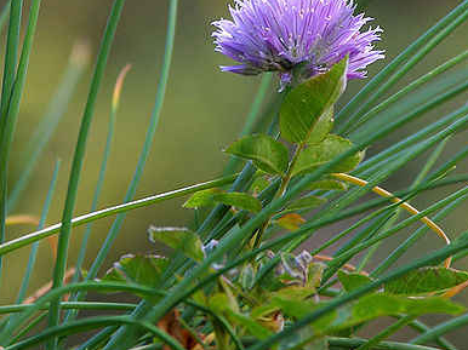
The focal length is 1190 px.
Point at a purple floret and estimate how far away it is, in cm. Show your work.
Pixel: (296, 29)
Endpoints: (213, 24), (380, 32)
Size in pixels = √((380 − 213)² + (32 − 24)²) = 167 px
True size ≈ 3.6 cm
Depth = focal length × true size / size in pixels = 1190 × 3.6 / 167 = 25.7 cm
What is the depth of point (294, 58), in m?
0.259
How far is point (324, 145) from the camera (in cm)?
23.2
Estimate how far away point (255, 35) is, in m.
0.266
